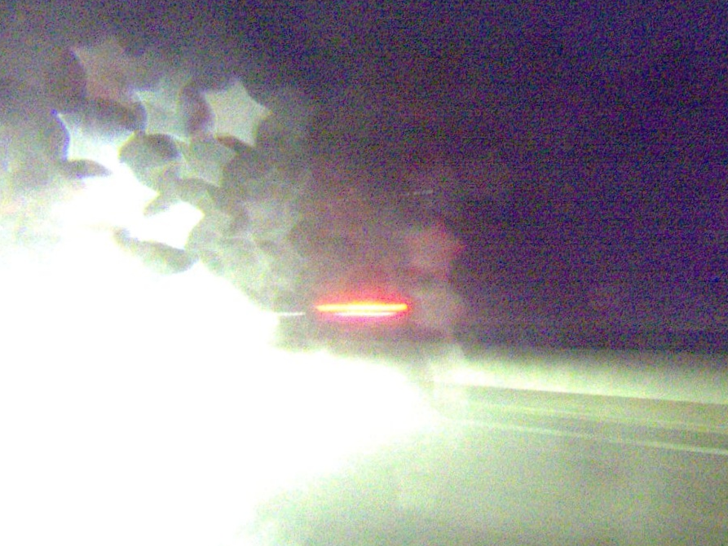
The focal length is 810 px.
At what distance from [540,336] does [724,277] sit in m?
22.8

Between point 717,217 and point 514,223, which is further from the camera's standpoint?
point 514,223

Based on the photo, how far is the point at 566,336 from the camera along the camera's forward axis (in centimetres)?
1352

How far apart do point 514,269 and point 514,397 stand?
1118 inches

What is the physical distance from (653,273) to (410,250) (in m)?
11.1

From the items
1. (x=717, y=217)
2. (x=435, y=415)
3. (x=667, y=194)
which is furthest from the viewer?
(x=667, y=194)

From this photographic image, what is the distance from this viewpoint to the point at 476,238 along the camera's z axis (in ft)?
143

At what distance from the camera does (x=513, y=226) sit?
139 ft

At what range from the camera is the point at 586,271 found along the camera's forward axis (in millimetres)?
37572

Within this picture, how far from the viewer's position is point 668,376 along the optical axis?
31.9 ft

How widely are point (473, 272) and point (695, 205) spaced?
38.8 feet

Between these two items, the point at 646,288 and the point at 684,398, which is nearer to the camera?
the point at 684,398

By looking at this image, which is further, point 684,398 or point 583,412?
point 583,412

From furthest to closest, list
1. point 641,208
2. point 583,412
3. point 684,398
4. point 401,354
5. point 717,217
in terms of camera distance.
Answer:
point 641,208, point 717,217, point 401,354, point 583,412, point 684,398

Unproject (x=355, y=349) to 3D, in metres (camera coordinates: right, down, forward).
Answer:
(-0.12, 1.30, 14.39)

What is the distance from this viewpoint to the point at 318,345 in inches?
598

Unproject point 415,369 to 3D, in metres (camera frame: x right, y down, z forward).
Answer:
(0.85, 1.52, 13.17)

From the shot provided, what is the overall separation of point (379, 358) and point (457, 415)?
2.19 meters

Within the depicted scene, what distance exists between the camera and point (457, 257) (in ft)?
123

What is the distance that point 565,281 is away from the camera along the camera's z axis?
3702cm

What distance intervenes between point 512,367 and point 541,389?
2.05ft

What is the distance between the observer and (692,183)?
31.8 m

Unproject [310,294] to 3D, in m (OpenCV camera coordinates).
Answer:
(-2.59, 1.06, 42.05)
